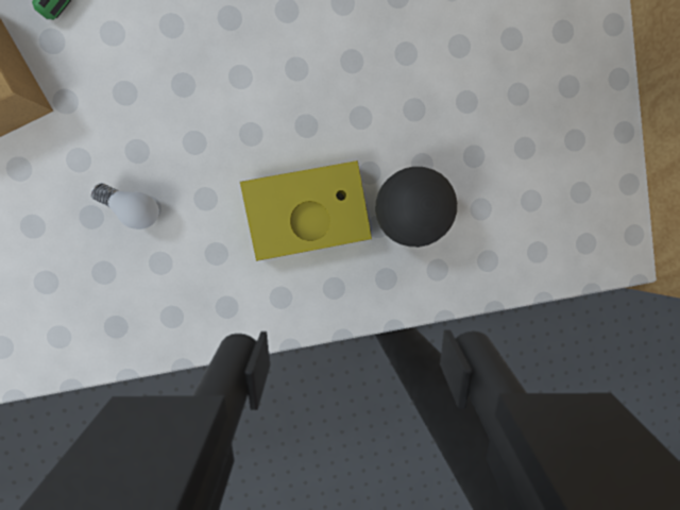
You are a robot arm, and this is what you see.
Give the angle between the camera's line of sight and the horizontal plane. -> 84 degrees.
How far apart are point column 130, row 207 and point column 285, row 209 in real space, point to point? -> 4.1 in.
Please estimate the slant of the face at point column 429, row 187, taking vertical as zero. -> 66 degrees.
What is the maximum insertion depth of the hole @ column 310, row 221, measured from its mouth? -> 0.2 in.
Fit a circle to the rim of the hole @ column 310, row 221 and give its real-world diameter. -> 1.1 in.
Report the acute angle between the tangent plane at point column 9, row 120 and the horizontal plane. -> 90 degrees.
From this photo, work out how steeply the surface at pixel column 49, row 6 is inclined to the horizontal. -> 52 degrees.
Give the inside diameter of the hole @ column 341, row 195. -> 0.3 in.
